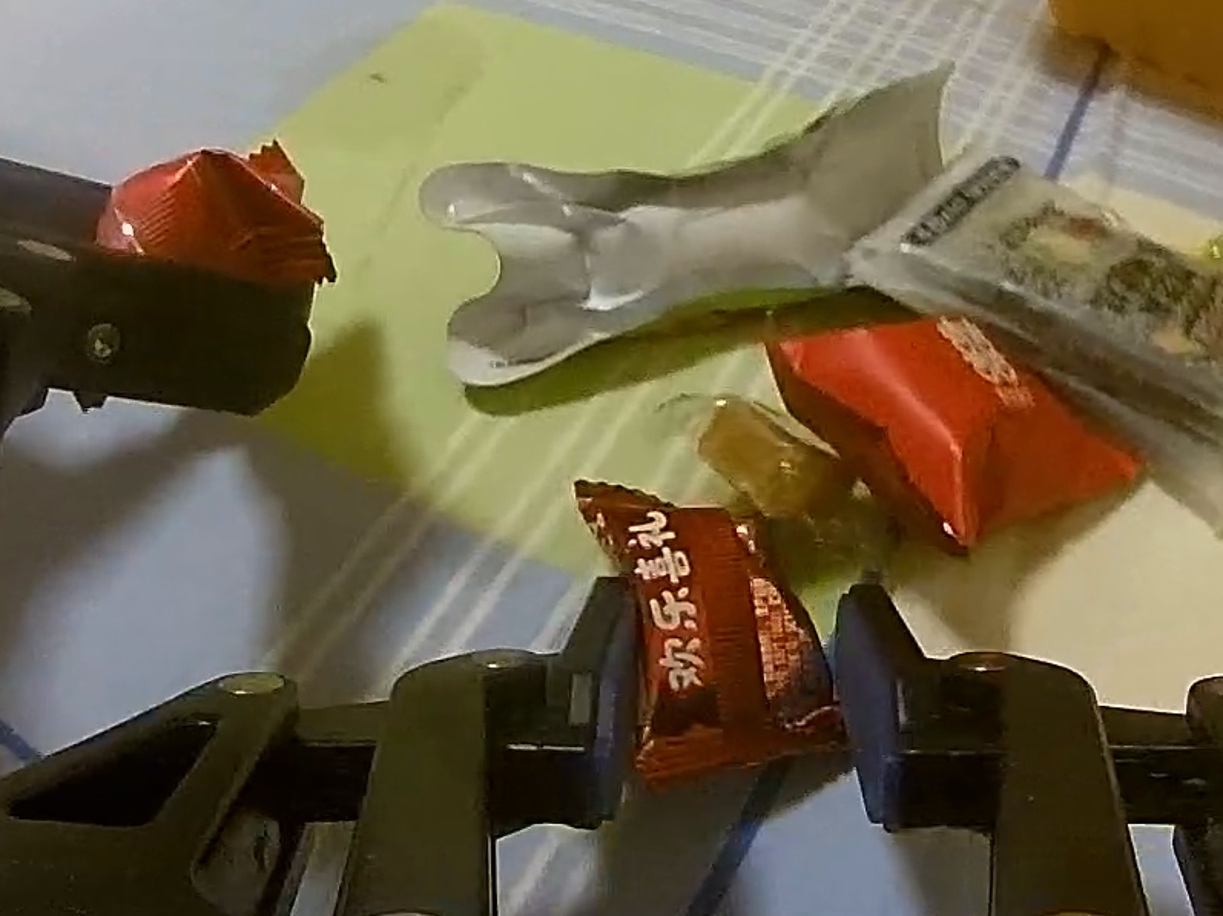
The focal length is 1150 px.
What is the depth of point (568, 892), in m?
0.139
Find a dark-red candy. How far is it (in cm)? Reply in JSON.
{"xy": [720, 626], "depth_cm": 13.7}
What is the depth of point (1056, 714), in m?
0.085
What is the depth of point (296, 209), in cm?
14.9
